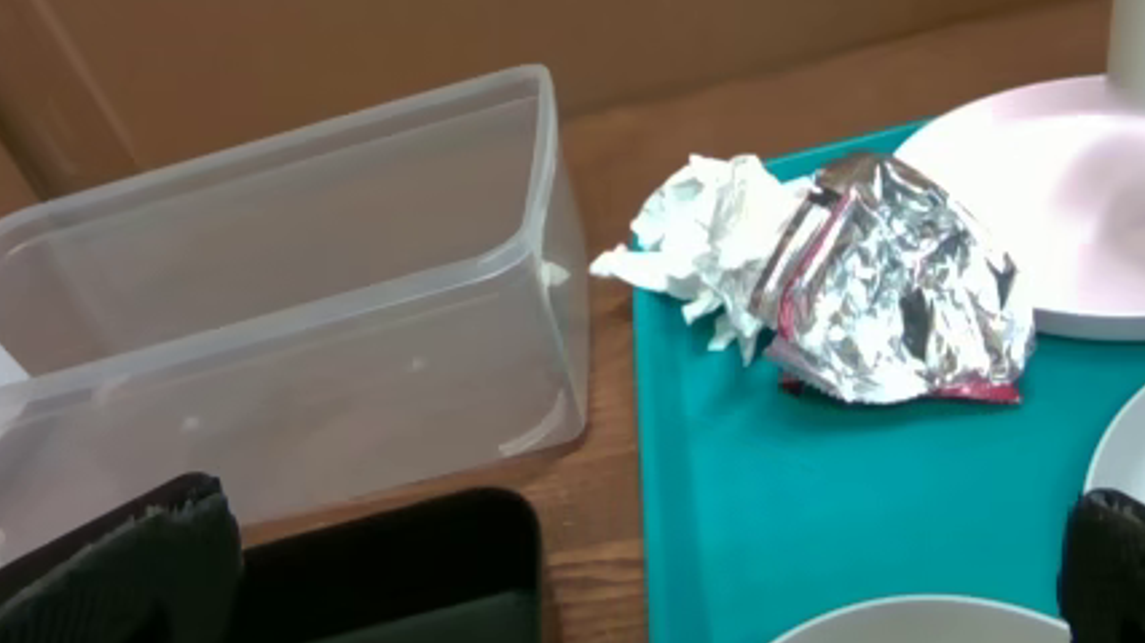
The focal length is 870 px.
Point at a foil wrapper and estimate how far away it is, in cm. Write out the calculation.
Location: (891, 301)
Edge pixels: (780, 236), (1025, 358)
Size in the image = √((1025 − 780)² + (358 − 236)²) = 274 px
Real size ≈ 9.3 cm
Distance from the camera = focal length × real size ÷ size in the image = 870 × 9.3 ÷ 274 = 29.5 cm
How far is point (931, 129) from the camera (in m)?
0.422
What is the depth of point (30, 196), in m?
0.715
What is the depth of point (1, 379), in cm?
42.1
